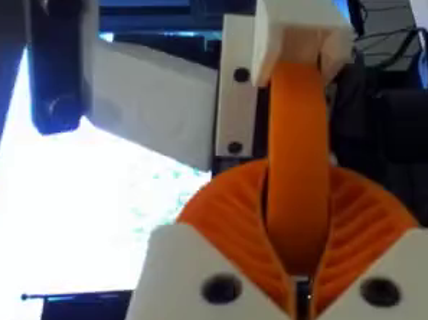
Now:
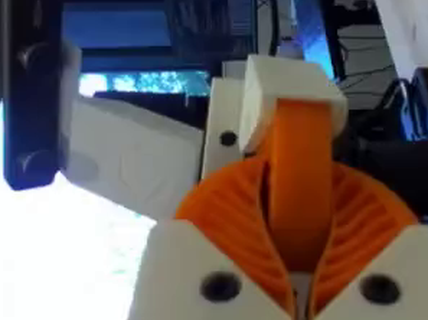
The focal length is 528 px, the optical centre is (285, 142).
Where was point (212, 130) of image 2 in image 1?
[225, 70]
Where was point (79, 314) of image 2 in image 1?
[102, 267]
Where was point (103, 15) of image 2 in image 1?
out of view
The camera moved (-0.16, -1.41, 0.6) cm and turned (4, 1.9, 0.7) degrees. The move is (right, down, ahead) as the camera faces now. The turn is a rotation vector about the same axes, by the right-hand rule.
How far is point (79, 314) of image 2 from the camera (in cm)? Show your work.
In image 1: (102, 267)
Lens distortion: small
Corrected for the turn = (102, 267) rotated by (-4, -1.9, -0.7) degrees = (80, 311)
Parallax in y = 311 − 314 = -3 px, too small to triangulate
Depth ≈ 209.0 cm
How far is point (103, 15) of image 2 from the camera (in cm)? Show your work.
In image 1: out of view, so can't triangulate
Depth ≈ 333.6 cm
